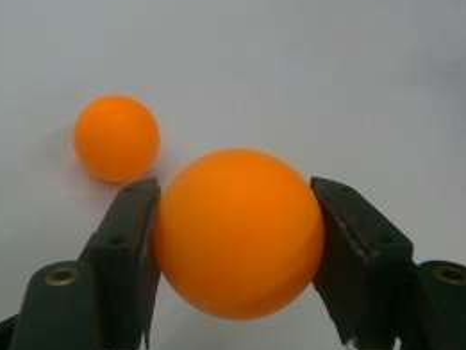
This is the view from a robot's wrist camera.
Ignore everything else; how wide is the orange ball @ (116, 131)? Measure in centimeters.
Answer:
About 3.7 centimeters.
